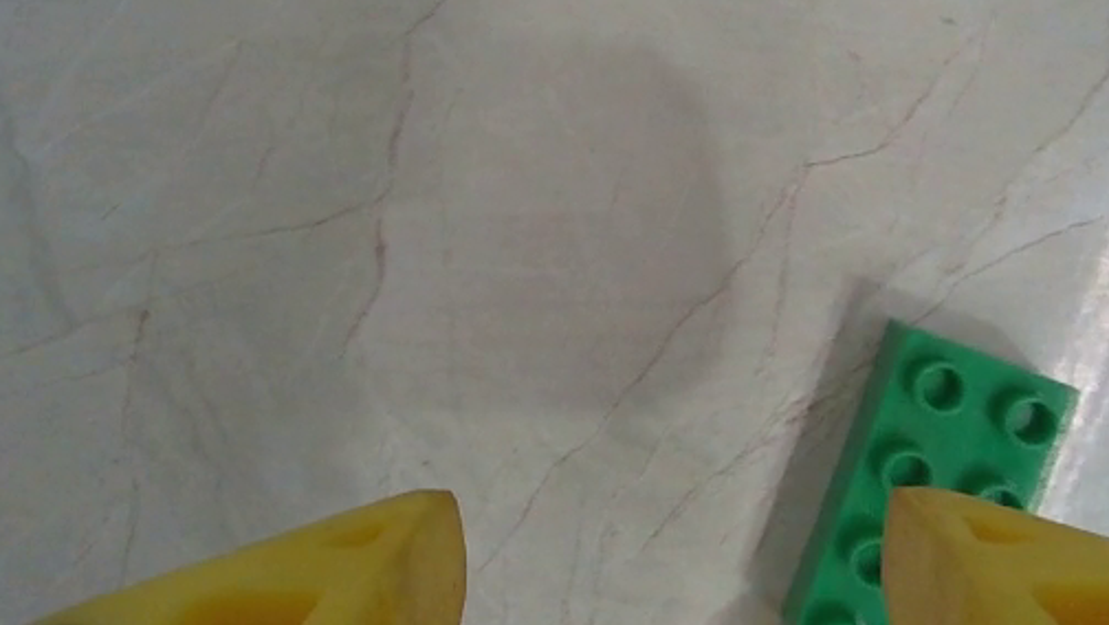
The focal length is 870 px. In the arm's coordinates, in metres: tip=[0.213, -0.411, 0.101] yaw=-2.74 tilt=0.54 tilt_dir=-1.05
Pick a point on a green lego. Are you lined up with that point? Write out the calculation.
Green lego: at (949, 417)
Going straight down, the gripper lands at: (700, 416)
Offset right in the image: about 0.045 m
Offset up in the image: about 0.003 m
Image right, in the arm's axes = (cos(yaw), sin(yaw)) = (cos(-2.74), sin(-2.74)) = (-0.920, -0.391)
Image up, in the arm's axes = (-sin(yaw), cos(yaw)) = (0.391, -0.920)
Move = offset right * image right + offset up * image up = 0.045 * (-0.920, -0.391) + 0.003 * (0.391, -0.920) = (-0.040, -0.020) m
New position = tip + move = (0.213, -0.411) + (-0.040, -0.020) = (0.173, -0.431) m
Length of the move = sqrt((-0.040)^2 + (-0.020)^2) = 0.045 m
Lined up (within 0.02 m)? 0.045 >= 0.02, so no
